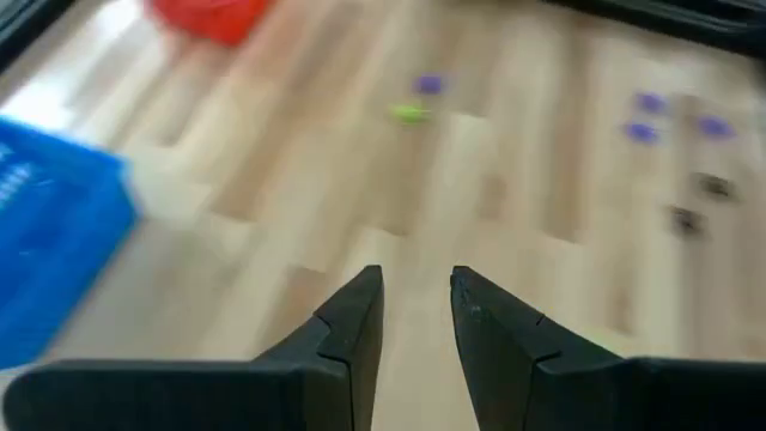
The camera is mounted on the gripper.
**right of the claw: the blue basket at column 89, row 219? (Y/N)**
N

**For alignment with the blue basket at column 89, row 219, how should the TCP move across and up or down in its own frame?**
Go 20.3 cm left and 3.0 cm down.

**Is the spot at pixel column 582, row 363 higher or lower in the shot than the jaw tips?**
In the shot, the spot at pixel column 582, row 363 appears lower than the jaw tips.

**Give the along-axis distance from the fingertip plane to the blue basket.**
13.7 cm along the approach axis.

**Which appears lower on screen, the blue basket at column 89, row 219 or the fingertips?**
The fingertips are lower in the shot.

